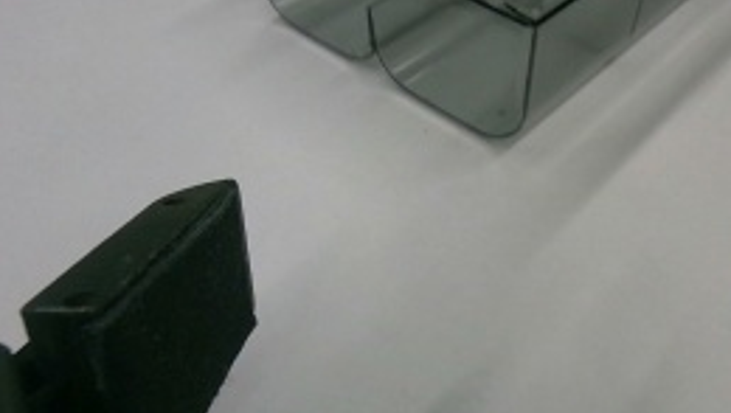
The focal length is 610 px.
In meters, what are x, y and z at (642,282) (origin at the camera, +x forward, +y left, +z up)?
(0.147, -0.071, -0.019)

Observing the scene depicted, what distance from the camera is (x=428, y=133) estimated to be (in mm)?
193

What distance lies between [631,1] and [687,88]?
37mm

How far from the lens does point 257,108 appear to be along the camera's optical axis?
0.210m

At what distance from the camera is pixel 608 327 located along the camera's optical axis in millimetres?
140

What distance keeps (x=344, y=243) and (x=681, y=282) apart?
0.293ft

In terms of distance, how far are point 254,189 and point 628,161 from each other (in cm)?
11.1

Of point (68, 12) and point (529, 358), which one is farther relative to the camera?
point (68, 12)

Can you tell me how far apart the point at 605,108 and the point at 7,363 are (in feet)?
0.578

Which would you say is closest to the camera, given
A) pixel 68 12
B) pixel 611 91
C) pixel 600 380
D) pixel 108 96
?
pixel 600 380

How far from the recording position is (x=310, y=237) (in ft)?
0.560

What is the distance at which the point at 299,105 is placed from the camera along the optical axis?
0.687 ft

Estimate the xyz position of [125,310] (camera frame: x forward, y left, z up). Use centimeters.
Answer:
(7.2, 2.6, -1.2)

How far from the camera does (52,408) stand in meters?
0.069

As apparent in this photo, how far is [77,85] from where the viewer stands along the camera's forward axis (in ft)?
0.748

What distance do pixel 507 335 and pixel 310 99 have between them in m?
0.108

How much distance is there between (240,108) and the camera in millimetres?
211

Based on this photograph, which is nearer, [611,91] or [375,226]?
[375,226]

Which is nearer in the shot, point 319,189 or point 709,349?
point 709,349

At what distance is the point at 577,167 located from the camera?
177 millimetres

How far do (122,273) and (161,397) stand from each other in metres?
0.016

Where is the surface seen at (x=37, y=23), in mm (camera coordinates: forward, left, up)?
(258, 124, 70)

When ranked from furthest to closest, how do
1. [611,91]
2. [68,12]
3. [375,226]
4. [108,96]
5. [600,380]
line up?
[68,12]
[108,96]
[611,91]
[375,226]
[600,380]
